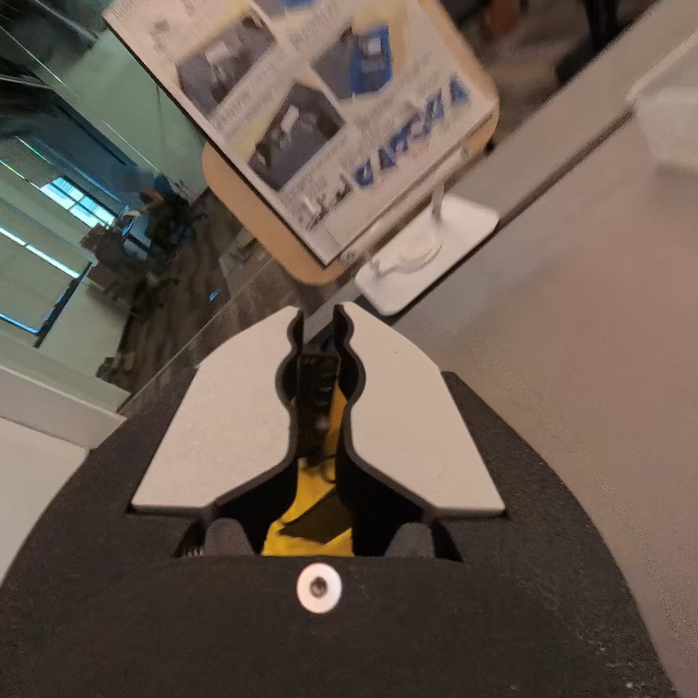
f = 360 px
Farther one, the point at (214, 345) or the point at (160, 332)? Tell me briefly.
Probably the point at (160, 332).
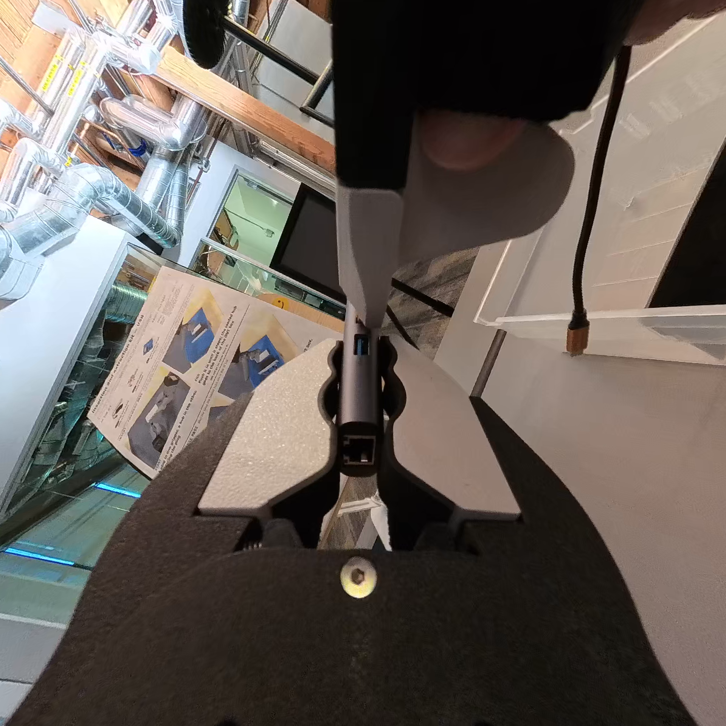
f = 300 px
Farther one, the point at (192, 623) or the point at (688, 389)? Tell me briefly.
Probably the point at (688, 389).
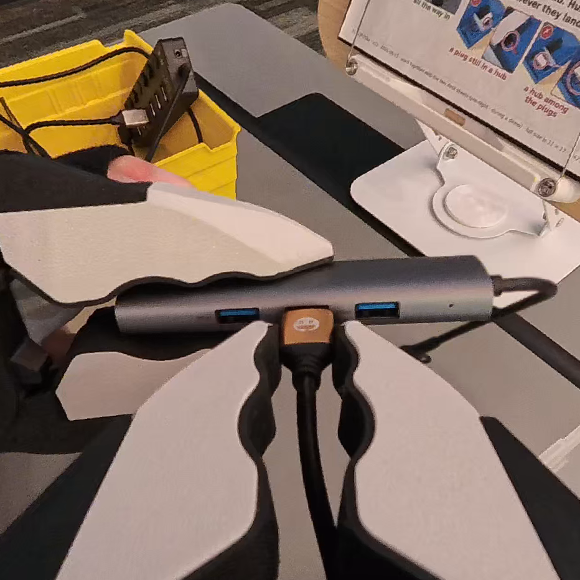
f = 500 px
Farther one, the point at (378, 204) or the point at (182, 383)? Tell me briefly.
Probably the point at (378, 204).
